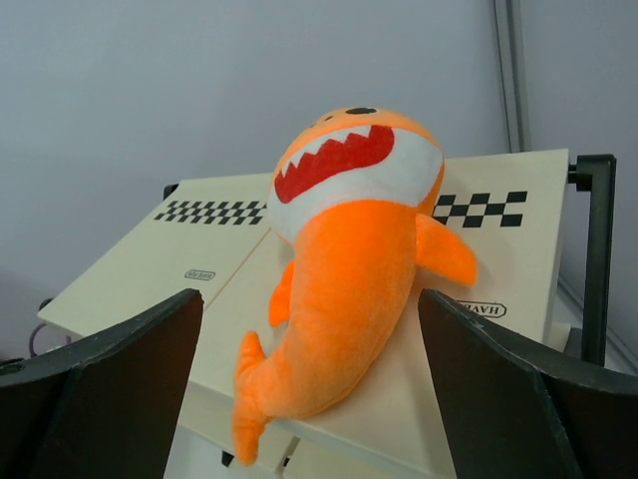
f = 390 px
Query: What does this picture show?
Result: An orange plush shark lies on a sloped, cream-coloured surface with black checkered patterns, between two dark gripper fingers.
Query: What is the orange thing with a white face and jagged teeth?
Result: A plush shark toy.
Query: Tell me the distance between the camera and the point at x=431, y=66. Give it in centimetres.
Result: 62.5
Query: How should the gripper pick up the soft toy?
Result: Squeeze it gently around its body.
